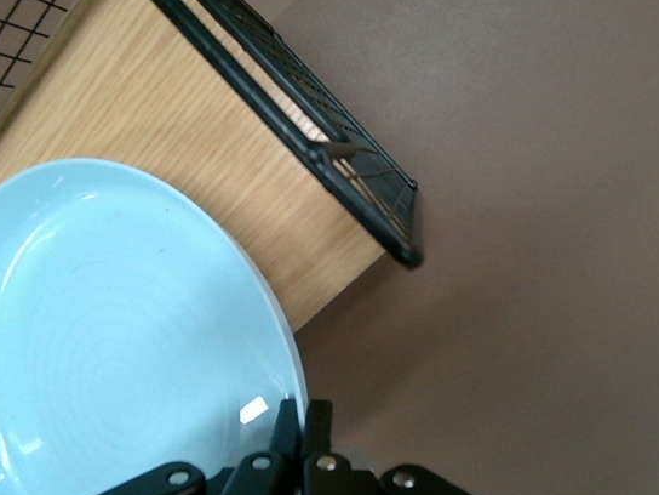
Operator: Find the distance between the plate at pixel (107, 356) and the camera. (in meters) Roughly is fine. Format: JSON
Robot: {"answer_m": 0.19}
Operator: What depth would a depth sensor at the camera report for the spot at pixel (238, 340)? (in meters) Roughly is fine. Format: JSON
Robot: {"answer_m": 0.17}
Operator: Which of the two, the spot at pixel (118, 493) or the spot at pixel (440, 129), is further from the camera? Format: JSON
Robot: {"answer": "spot at pixel (440, 129)"}
